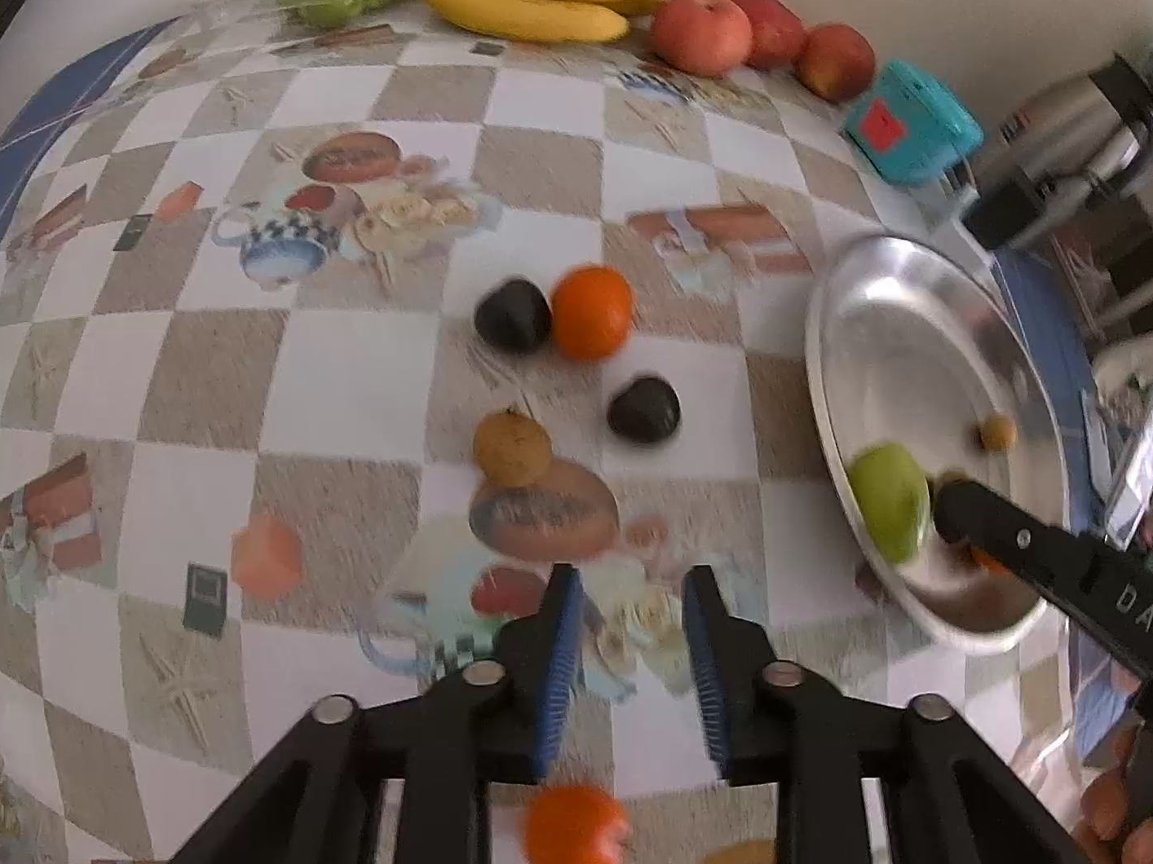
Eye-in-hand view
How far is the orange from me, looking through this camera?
4.6 inches.

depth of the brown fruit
6.2 inches.

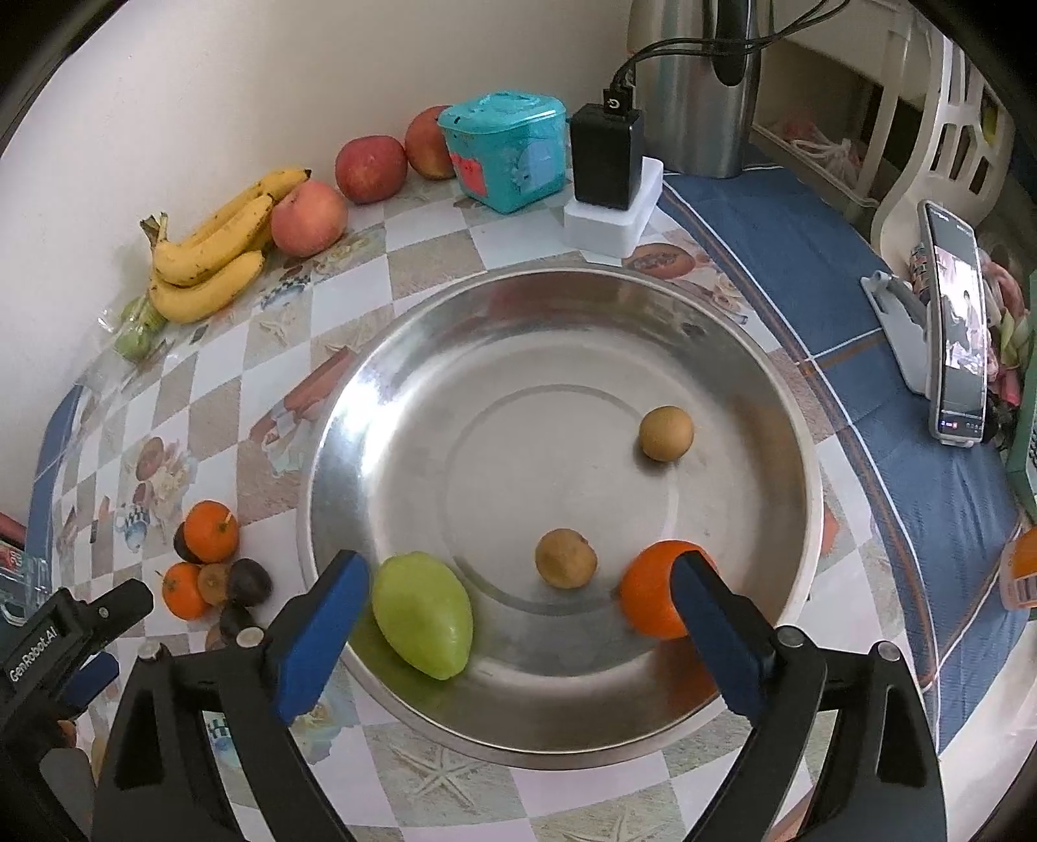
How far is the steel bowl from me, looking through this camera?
7.9 inches.

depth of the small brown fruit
5.8 inches.

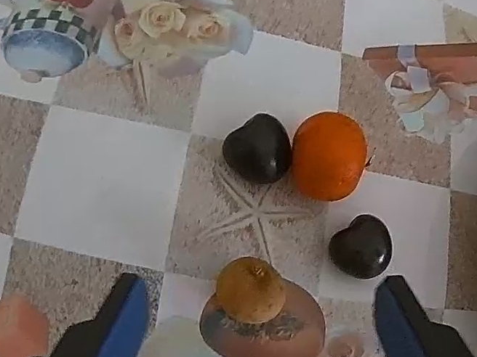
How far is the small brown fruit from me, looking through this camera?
6.2 inches.

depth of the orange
6.7 inches.

